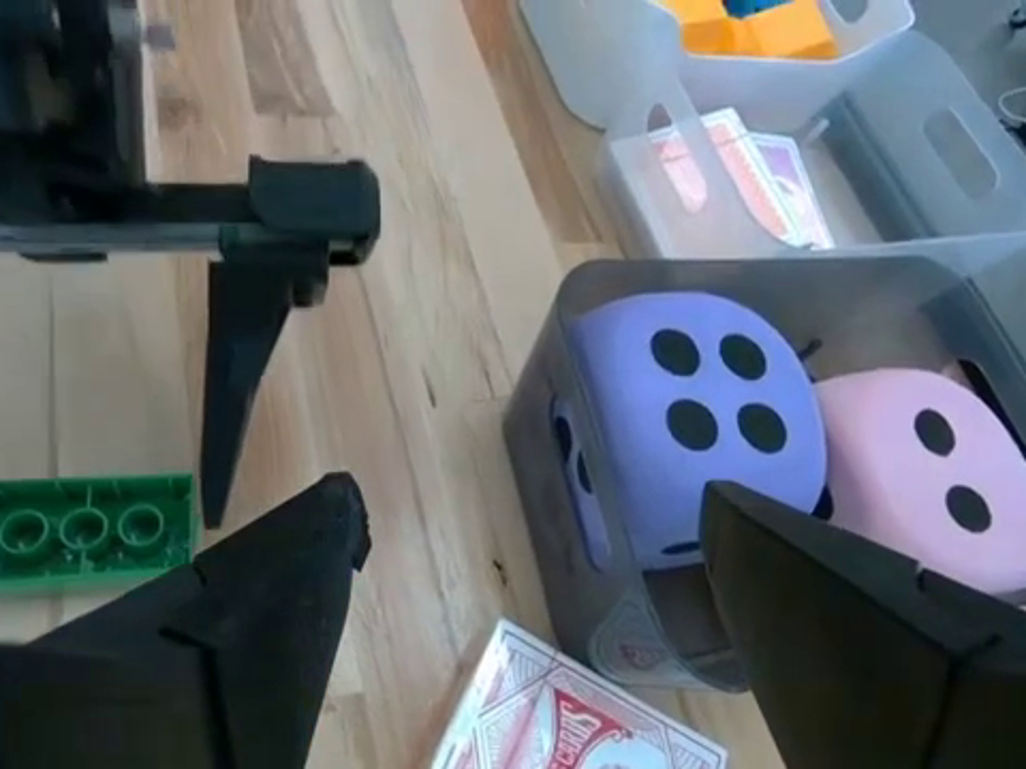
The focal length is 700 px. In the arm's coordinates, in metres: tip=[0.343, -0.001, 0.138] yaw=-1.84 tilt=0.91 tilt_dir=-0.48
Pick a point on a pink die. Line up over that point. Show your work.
Pink die: at (947, 481)
Spot straight below the gripper: (380, 657)
Gap right in the image ≈ 0.173 m
Gap up in the image ≈ 0.050 m
Image right, in the arm's axes = (cos(yaw), sin(yaw)) = (cos(-1.84), sin(-1.84)) = (-0.266, -0.964)
Image up, in the arm's axes = (-sin(yaw), cos(yaw)) = (0.964, -0.266)
Move = gap right · image right + gap up · image up = 0.173 · (-0.266, -0.964) + 0.050 · (0.964, -0.266) = (0.002, -0.180) m
Goal = tip + move = (0.343, -0.001) + (0.002, -0.180) = (0.345, -0.181) m
Length of the move = √(0.002² + (-0.180)²) = 0.180 m
Lined up to begin with (within 0.02 m)? 0.180 ≥ 0.02, so no
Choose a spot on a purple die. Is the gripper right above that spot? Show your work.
Purple die: at (691, 436)
Spot straight below the gripper: (380, 657)
Gap right in the image ≈ 0.078 m
Gap up in the image ≈ 0.054 m
Image right, in the arm's axes = (cos(yaw), sin(yaw)) = (cos(-1.84), sin(-1.84)) = (-0.266, -0.964)
Image up, in the arm's axes = (-sin(yaw), cos(yaw)) = (0.964, -0.266)
Move = gap right · image right + gap up · image up = 0.078 · (-0.266, -0.964) + 0.054 · (0.964, -0.266) = (0.031, -0.090) m
Goal = tip + move = (0.343, -0.001) + (0.031, -0.090) = (0.374, -0.091) m
Length of the move = √(0.031² + (-0.090)²) = 0.095 m
Lined up (within 0.02 m)? 0.095 ≥ 0.02, so no
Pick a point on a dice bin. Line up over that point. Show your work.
Dice bin: at (980, 321)
Spot straight below the gripper: (380, 657)
Gap right in the image ≈ 0.233 m
Gap up in the image ≈ 0.131 m
Image right, in the arm's axes = (cos(yaw), sin(yaw)) = (cos(-1.84), sin(-1.84)) = (-0.266, -0.964)
Image up, in the arm's axes = (-sin(yaw), cos(yaw)) = (0.964, -0.266)
Move = gap right · image right + gap up · image up = 0.233 · (-0.266, -0.964) + 0.131 · (0.964, -0.266) = (0.064, -0.259) m
Goal = tip + move = (0.343, -0.001) + (0.064, -0.259) = (0.407, -0.260) m
Length of the move = √(0.064² + (-0.259)²) = 0.267 m
Lined up to begin with (within 0.02 m)? 0.267 ≥ 0.02, so no
